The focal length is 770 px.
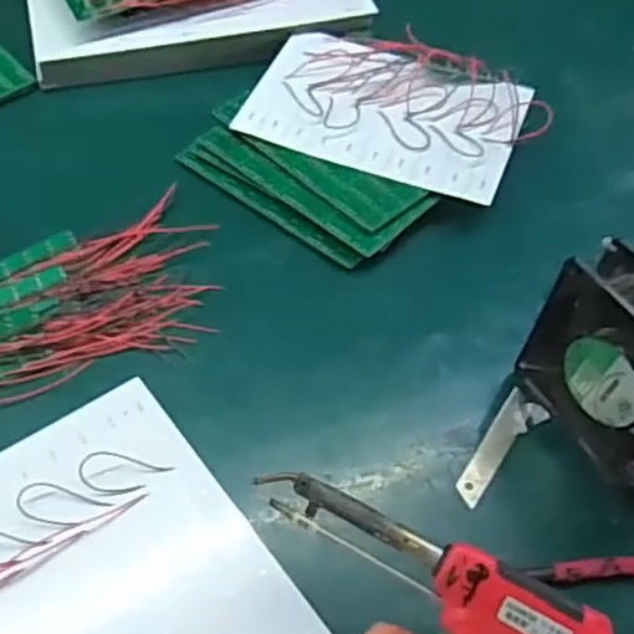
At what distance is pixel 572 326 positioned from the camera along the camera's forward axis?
0.518 m

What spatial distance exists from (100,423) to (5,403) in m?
0.073

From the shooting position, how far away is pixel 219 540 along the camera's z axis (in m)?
0.478

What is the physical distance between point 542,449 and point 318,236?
9.35 inches

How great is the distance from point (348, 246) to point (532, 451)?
8.27 inches

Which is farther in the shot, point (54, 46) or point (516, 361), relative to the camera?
point (54, 46)

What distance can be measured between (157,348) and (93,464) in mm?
107

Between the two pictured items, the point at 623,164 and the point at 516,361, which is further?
the point at 623,164

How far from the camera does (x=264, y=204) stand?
25.82 inches

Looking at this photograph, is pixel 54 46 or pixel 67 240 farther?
pixel 54 46

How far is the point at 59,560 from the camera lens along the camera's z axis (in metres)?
0.457

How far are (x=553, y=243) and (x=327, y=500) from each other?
1.110ft

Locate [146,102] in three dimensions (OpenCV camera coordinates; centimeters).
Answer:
(-17.1, -20.8, 76.2)

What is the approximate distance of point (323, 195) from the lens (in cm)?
65.0

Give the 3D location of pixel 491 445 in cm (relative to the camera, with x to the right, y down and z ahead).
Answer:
(11.7, 9.0, 54.4)

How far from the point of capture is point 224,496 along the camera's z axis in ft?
1.635

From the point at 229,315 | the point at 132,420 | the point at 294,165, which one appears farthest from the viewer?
the point at 294,165

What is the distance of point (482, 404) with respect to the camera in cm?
56.1

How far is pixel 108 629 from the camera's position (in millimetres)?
435

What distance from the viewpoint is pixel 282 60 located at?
0.733 meters

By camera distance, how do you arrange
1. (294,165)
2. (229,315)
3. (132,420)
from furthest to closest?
(294,165) → (229,315) → (132,420)

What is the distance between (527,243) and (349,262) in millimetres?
140

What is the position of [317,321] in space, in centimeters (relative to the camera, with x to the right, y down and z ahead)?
(-0.2, 0.5, 58.7)
